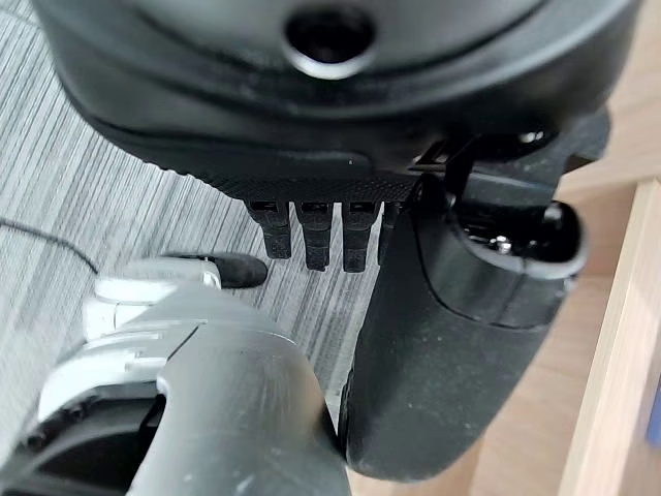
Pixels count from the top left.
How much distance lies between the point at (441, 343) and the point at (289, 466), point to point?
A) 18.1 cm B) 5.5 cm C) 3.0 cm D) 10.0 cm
B
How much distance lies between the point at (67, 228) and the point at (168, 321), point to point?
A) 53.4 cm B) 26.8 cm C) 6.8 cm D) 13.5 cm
A
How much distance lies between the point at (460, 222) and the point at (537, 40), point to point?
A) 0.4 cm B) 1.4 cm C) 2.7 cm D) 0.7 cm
C
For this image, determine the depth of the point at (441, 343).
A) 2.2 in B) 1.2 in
A
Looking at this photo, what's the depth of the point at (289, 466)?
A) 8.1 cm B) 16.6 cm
A
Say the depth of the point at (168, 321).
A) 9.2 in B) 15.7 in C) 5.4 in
C
